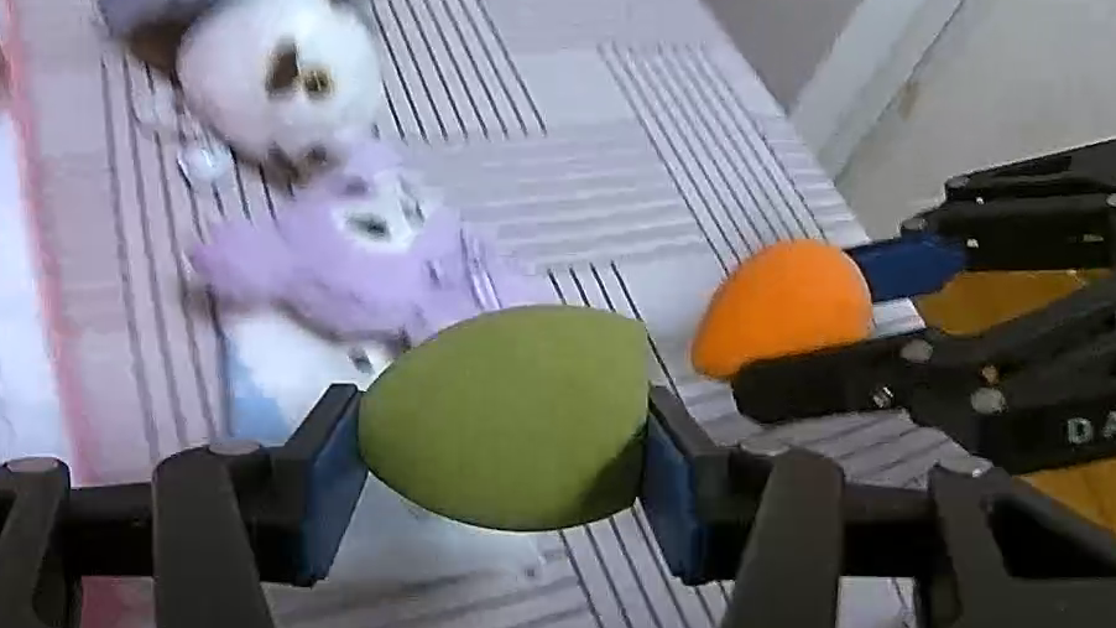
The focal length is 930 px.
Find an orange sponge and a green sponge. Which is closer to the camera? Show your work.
Orange sponge: pixel (797, 295), depth ≈ 22.6 cm
Green sponge: pixel (515, 419), depth ≈ 14.2 cm
Depths: 14.2 < 22.6
Closer: green sponge
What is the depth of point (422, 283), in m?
0.284
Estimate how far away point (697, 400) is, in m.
0.359
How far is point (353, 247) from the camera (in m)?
0.279
